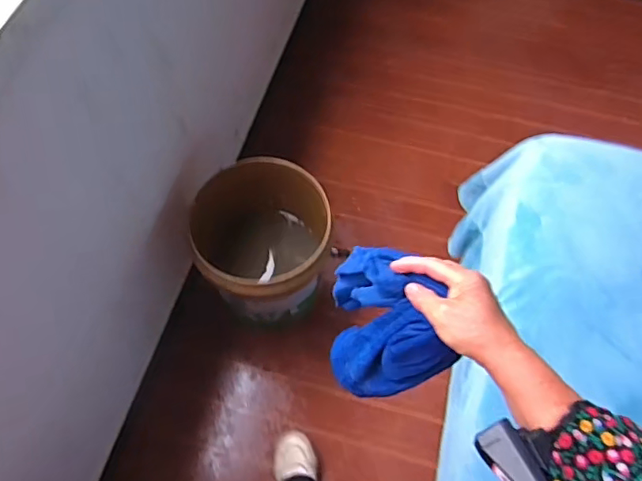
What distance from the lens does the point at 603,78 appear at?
5.884 ft

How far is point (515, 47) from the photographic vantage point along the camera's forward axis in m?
1.938

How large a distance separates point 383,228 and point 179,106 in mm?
681

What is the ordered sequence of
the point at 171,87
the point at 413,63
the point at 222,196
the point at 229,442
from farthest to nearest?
the point at 413,63, the point at 229,442, the point at 222,196, the point at 171,87

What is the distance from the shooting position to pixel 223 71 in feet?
4.663

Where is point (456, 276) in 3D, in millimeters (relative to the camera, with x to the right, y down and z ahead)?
(125, 33, 501)

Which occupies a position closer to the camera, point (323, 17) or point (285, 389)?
point (285, 389)

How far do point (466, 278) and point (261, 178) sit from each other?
81.2 centimetres

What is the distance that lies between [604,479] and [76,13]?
0.804 metres

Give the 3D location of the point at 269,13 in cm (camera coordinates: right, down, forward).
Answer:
(-16.4, -71.8, 172.8)

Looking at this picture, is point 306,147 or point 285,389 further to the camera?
point 306,147

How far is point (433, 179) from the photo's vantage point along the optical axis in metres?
1.620

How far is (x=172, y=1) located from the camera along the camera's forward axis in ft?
3.370

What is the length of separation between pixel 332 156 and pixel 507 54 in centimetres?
78.6

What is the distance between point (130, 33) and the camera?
0.905 metres

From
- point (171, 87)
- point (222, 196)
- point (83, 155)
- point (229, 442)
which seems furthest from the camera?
point (229, 442)

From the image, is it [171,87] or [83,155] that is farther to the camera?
[171,87]

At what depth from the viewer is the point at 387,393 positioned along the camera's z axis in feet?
1.992

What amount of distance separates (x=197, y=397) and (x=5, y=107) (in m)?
0.912

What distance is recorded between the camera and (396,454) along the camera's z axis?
1.258m

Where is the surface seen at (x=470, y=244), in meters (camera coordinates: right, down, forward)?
(0.357, 0.010, 1.298)

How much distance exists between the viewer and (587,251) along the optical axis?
0.973 m

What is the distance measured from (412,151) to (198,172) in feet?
2.277
